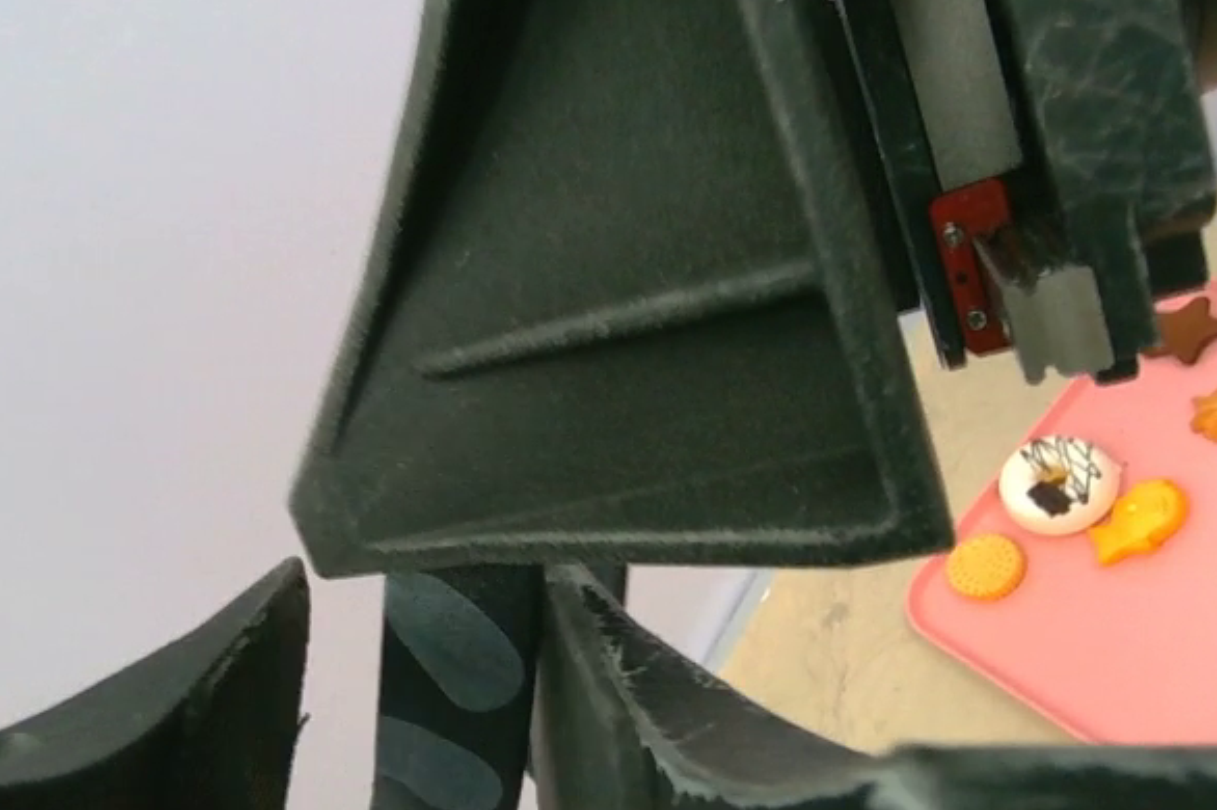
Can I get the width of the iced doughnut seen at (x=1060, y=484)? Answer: approx. 67 mm
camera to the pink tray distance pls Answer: approx. 497 mm
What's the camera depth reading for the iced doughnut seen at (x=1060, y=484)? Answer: approx. 567 mm
